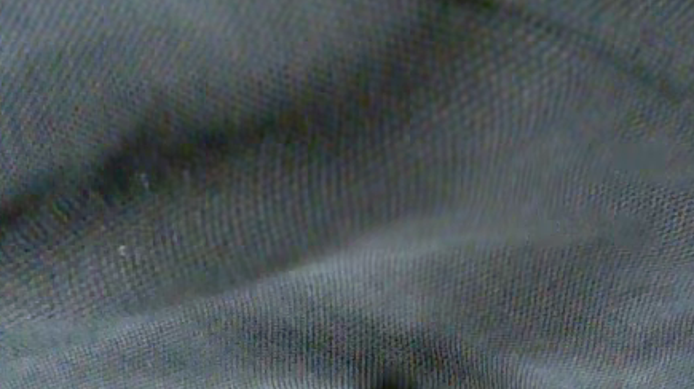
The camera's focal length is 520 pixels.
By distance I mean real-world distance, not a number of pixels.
point (447, 8) → point (155, 338) length ... 6.8 centimeters
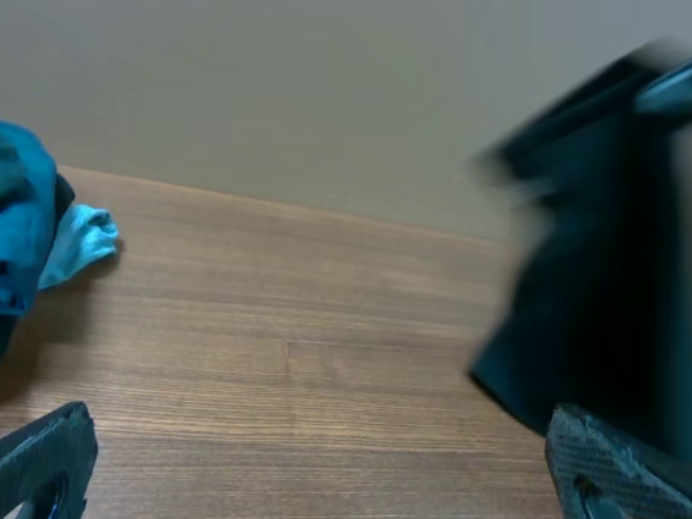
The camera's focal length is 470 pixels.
point (417, 441) → point (450, 443) length ... 2.6 centimeters
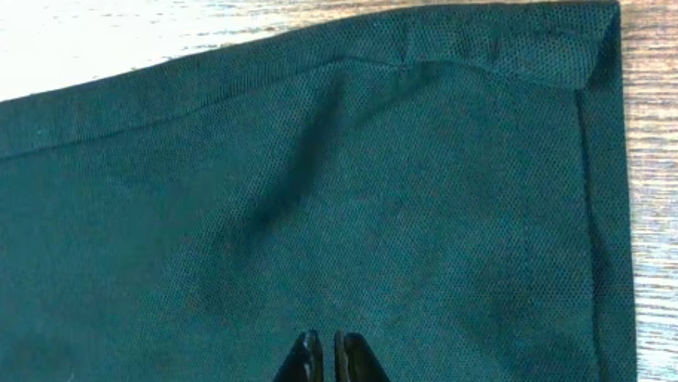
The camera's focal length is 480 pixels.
point (616, 63) → point (162, 161) length ... 12.9 centimeters
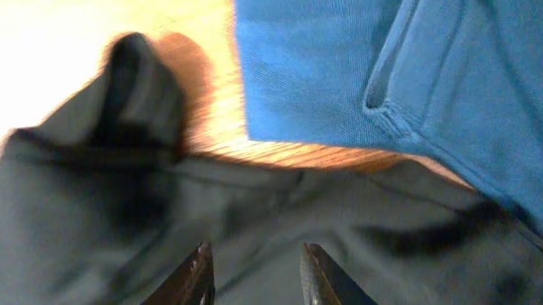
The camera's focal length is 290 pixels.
point (13, 36) → point (315, 87) length ... 19.2 centimeters
